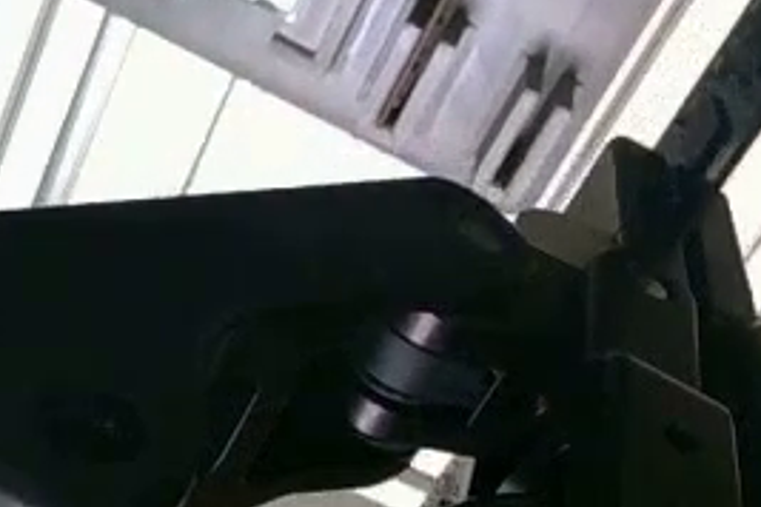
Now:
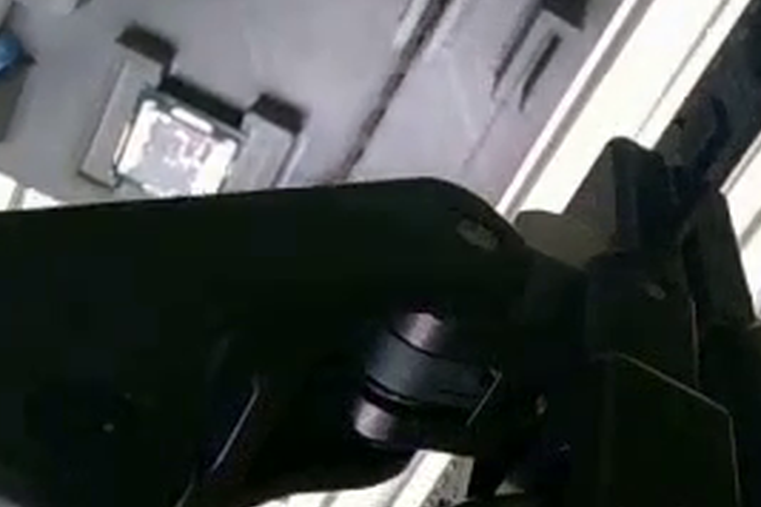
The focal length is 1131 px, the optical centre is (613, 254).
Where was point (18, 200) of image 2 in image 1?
[51, 13]
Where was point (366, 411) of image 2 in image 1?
on the gripper
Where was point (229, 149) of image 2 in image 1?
out of view
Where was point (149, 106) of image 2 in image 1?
out of view
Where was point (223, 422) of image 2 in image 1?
on the gripper
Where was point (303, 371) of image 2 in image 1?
on the gripper
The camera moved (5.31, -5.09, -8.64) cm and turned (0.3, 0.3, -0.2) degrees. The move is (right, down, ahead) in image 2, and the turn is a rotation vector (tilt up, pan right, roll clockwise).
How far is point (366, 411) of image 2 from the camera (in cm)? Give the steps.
In image 1: it moves with the camera, so can't triangulate
Depth by eye ≈ 10.5 cm
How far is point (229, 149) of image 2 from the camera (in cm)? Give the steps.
In image 1: out of view, so can't triangulate
Depth by eye ≈ 37.8 cm
